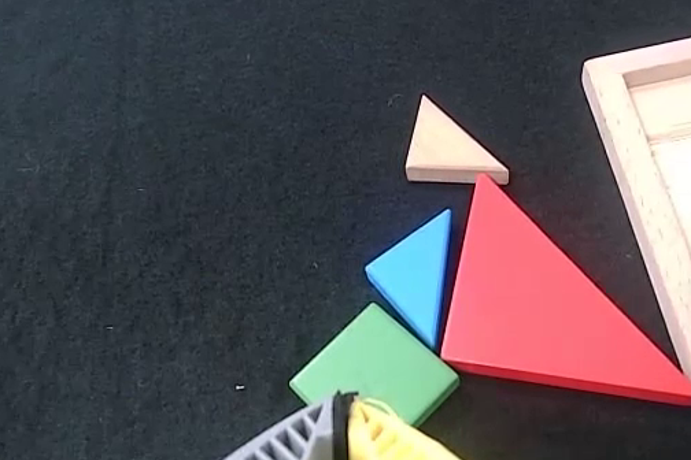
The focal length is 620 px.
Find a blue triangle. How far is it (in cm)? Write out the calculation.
Location: (414, 273)
Edges: (366, 273), (446, 280)
Size in the image = √((446 - 366)² + (280 - 273)²) = 80 px
Real size ≈ 2.4 cm
Distance = focal length · real size / size in the image = 620 · 2.4 / 80 = 18.6 cm
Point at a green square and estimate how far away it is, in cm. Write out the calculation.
Location: (376, 368)
Edges: (331, 339), (419, 426)
Size in the image = √((419 - 331)² + (426 - 339)²) = 124 px
Real size ≈ 3.5 cm
Distance = focal length · real size / size in the image = 620 · 3.5 / 124 = 17.5 cm
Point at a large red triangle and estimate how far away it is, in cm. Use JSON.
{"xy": [538, 316], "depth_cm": 16.8}
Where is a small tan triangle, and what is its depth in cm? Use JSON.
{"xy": [449, 143], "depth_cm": 20.2}
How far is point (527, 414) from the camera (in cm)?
16.3
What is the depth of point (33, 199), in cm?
23.6
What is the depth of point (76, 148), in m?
0.243
